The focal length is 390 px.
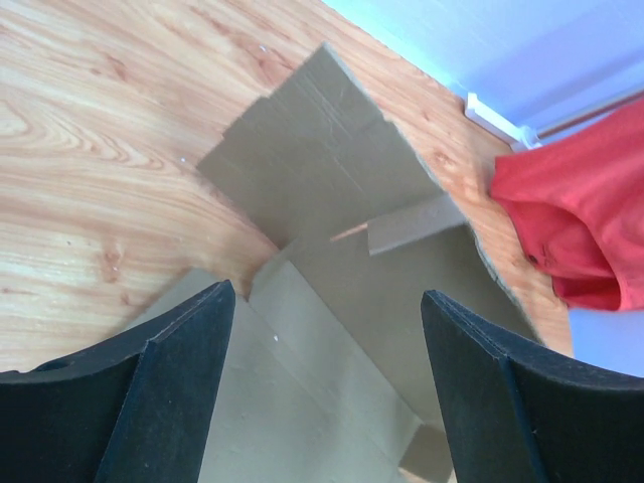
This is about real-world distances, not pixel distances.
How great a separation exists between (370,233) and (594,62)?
613 millimetres

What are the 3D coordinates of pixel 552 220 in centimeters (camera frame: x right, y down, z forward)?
(37.3, -4.0, 64.6)

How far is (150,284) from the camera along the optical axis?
1.082ft

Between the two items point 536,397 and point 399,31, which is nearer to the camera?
point 536,397

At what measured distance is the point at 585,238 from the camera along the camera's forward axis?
61.8cm

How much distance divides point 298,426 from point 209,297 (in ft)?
0.968

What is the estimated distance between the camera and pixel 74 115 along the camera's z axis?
32.6cm

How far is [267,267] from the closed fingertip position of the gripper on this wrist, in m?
0.256

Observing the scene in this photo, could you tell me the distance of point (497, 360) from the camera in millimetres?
82

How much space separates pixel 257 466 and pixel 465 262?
0.253m

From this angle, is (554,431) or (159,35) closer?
(554,431)

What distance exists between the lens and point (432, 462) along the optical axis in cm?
43.2

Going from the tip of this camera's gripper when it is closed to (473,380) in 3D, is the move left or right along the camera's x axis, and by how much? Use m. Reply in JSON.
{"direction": "right", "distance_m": 0.036}

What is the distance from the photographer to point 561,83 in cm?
68.7

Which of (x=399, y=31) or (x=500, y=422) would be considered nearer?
(x=500, y=422)

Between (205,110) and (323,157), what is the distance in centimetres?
18.0

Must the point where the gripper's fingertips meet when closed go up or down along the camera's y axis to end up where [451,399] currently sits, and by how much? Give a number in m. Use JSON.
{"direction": "down", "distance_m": 0.026}

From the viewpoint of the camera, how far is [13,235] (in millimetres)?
283

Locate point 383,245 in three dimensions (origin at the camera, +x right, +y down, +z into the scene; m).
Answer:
(0.038, 0.000, 0.272)

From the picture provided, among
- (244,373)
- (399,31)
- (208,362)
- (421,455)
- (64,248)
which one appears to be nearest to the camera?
(208,362)

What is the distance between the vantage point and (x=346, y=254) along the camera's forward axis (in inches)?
14.04

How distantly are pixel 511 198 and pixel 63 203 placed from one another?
601 millimetres

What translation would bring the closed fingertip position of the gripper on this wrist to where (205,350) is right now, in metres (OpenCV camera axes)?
(-0.036, 0.013, -0.031)

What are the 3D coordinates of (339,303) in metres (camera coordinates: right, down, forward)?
(0.012, 0.061, 0.412)

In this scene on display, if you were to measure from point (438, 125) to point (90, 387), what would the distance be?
0.657 meters

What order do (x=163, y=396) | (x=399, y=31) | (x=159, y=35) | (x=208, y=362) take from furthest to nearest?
(x=399, y=31)
(x=159, y=35)
(x=208, y=362)
(x=163, y=396)

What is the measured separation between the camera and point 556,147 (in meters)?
0.569
